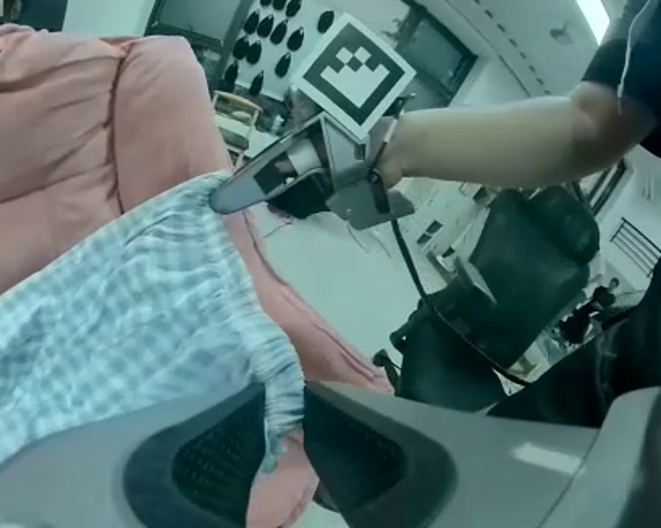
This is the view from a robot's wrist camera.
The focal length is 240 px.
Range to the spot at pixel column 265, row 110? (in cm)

245.7

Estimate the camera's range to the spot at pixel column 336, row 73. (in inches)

5.3

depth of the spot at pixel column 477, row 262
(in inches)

34.4

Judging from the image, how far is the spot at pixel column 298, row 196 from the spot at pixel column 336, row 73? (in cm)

12.1

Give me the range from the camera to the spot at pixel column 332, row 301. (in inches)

57.7

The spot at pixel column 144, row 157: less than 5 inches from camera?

no

